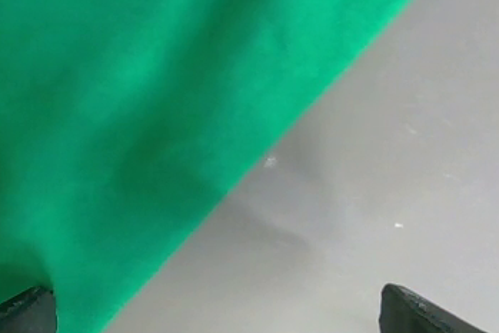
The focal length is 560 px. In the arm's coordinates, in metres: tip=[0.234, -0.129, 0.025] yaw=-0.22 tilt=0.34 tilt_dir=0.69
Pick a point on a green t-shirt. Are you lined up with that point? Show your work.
Green t-shirt: pixel (35, 73)
Where the gripper would land: (204, 264)
Error right in the picture ≈ -0.036 m
Error up in the picture ≈ 0.063 m
Picture right, in the arm's axes = (cos(yaw), sin(yaw)) = (cos(-0.22), sin(-0.22)) = (0.976, -0.218)
Picture up, in the arm's axes = (-sin(yaw), cos(yaw)) = (0.218, 0.976)
Move = error right × picture right + error up × picture up = -0.036 × (0.976, -0.218) + 0.063 × (0.218, 0.976) = (-0.021, 0.069) m
New position = tip + move = (0.234, -0.129) + (-0.021, 0.069) = (0.213, -0.060) m
Distance to move = √((-0.021)² + 0.069²) = 0.072 m
Lined up (within 0.02 m)? 0.072 ≥ 0.02, so no
